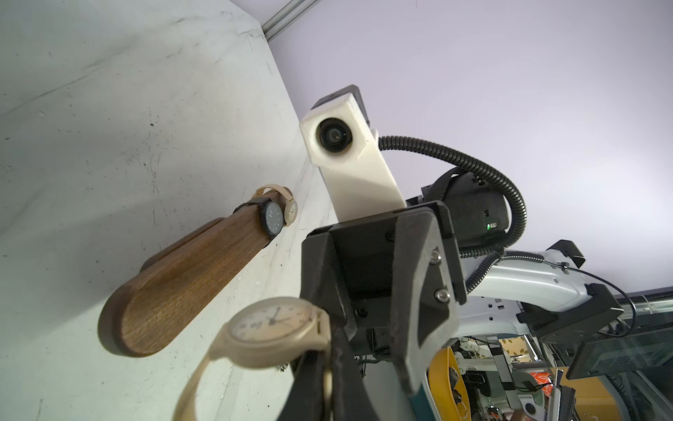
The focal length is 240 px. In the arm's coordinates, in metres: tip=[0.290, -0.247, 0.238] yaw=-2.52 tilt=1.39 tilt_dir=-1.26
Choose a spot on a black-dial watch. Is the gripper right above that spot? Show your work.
Black-dial watch: pixel (271, 219)
Going straight down, the gripper lands at: (331, 341)
Offset right in the image ≈ 0.064 m (measured in the arm's xy plane; from this camera angle, the point appears left of the landing spot)
Offset up in the image ≈ 0.161 m
Image right, in the arm's axes = (cos(yaw), sin(yaw)) = (cos(-2.52), sin(-2.52)) = (-0.813, -0.582)
Image up, in the arm's axes = (-sin(yaw), cos(yaw)) = (0.582, -0.813)
Move = offset right · image right + offset up · image up = 0.064 · (-0.813, -0.582) + 0.161 · (0.582, -0.813) = (0.042, -0.168) m
Goal = tip + move = (0.290, -0.247) + (0.042, -0.168) = (0.332, -0.415) m
Length of the move = √(0.042² + (-0.168)²) = 0.173 m
Lined up (within 0.02 m)? 0.173 ≥ 0.02, so no
